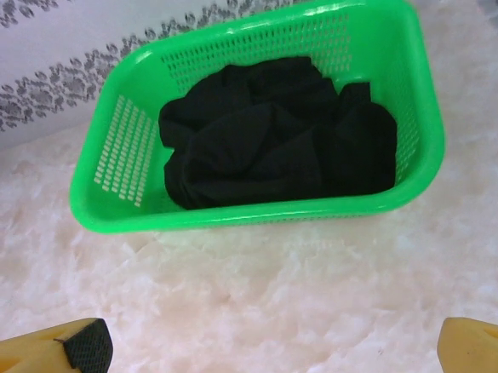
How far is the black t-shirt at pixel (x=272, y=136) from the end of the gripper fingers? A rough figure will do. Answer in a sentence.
The fingertips are 10 inches from the black t-shirt at pixel (x=272, y=136).
